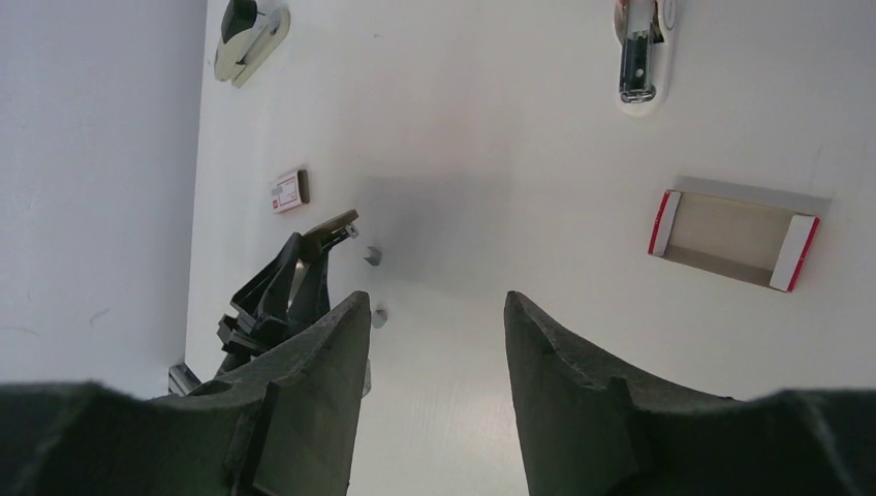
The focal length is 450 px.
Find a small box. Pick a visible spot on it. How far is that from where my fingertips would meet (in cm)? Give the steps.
Where the fingertips would meet: pixel (436, 299), depth ≈ 14.9 cm
Small box: pixel (290, 190), depth ≈ 50.6 cm
Ahead = object depth - fingertip depth = 50.6 - 14.9 = 35.7 cm
Right of the fingertips ≈ -17.1 cm
Down from the fingertips ≈ -8.3 cm
Distance = sqrt(ahead^2 + right^2 + down^2) = sqrt(35.7^2 + (-17.1)^2 + (-8.3)^2) = 40.4 cm
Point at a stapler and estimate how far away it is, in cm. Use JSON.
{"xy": [253, 31], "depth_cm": 52.7}
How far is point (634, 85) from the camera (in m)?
0.246
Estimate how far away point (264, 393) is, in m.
0.069
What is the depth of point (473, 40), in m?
0.340
